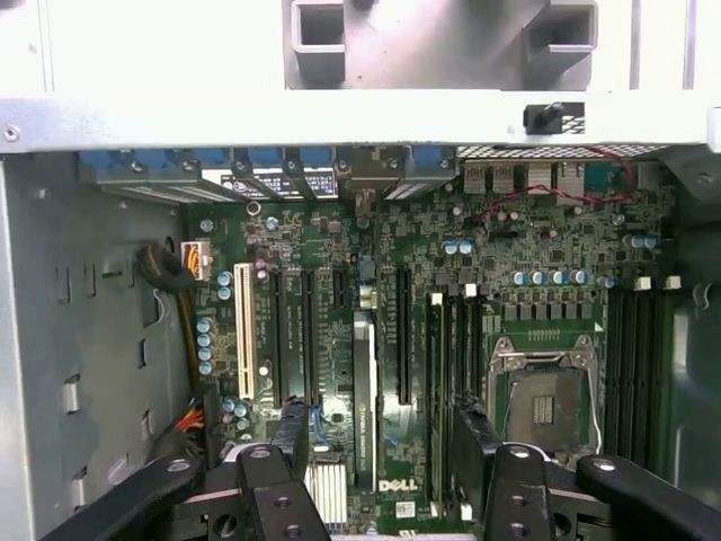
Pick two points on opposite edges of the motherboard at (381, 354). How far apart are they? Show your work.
True size ≈ 28.4 cm
Edges: (201, 372), (628, 330)
Apparent size = sqrt((628 - 201)^2 + (372 - 330)^2) = 429 px
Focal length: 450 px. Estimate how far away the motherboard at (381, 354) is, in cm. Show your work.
Distance from the camera = focal length * true size / apparent size = 450 * 28.4 / 429 = 29.8 cm
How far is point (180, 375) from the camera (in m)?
0.279
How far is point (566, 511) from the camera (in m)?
0.088
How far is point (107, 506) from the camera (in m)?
0.080
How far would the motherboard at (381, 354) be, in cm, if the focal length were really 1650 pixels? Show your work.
Distance from the camera = focal length * true size / apparent size = 1650 * 28.4 / 429 = 109.2 cm
